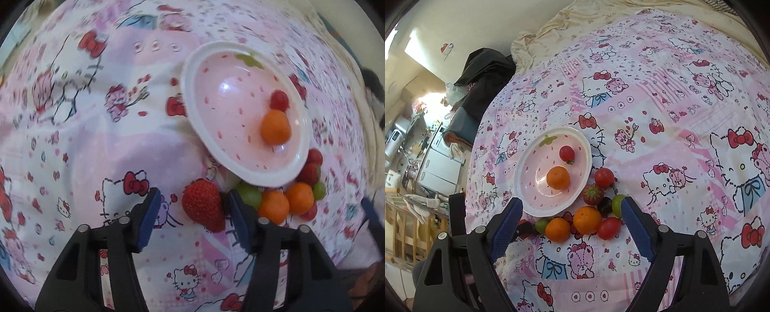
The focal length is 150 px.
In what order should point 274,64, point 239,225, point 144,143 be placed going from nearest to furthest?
point 239,225 → point 144,143 → point 274,64

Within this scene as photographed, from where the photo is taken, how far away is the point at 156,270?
101mm

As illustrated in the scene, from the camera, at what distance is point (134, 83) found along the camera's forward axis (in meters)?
0.137

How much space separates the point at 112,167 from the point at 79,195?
0.042 metres

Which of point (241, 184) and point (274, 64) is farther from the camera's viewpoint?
point (274, 64)

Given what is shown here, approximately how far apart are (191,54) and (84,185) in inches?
6.57

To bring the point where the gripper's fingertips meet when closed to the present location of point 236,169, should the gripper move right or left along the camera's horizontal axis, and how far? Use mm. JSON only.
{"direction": "right", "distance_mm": 38}

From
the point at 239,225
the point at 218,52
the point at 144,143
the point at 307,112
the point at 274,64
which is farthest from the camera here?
the point at 307,112

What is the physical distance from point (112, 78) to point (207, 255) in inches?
7.97

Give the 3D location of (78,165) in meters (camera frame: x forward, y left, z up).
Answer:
(0.095, 0.096, -0.009)

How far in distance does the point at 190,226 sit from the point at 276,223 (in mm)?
89

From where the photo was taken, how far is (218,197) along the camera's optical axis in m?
0.115

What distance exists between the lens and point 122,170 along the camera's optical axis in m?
0.106

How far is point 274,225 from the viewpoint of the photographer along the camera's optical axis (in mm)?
68

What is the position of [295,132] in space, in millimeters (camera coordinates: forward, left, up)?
(183, -154, 32)

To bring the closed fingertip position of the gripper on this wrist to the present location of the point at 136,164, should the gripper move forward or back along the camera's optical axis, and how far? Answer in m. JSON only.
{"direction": "back", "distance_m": 0.019}

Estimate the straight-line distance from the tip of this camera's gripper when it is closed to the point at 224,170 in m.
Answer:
0.038

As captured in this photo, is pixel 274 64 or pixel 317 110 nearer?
pixel 274 64

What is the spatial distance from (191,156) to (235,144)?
0.057m

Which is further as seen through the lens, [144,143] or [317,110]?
[317,110]

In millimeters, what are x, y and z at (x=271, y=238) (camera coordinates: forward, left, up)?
(58, -39, -43)

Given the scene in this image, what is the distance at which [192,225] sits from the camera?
4.94 inches

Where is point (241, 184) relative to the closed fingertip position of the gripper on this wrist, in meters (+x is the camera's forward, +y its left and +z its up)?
(0.008, -0.047, 0.005)

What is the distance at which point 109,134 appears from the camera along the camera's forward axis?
110 millimetres

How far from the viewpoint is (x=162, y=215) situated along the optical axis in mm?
119

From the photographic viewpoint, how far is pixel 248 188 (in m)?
0.133
